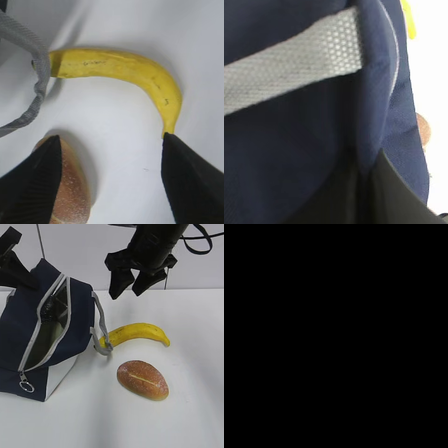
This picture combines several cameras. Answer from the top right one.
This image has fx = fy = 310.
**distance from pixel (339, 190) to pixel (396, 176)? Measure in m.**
approx. 0.020 metres

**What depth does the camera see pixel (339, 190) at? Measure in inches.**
approx. 3.4 inches

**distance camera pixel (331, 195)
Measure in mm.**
approx. 83 millimetres

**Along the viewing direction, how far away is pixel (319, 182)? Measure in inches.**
approx. 4.8 inches

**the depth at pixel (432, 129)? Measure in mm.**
approx. 484 millimetres

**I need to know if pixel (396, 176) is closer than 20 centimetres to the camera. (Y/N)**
Y

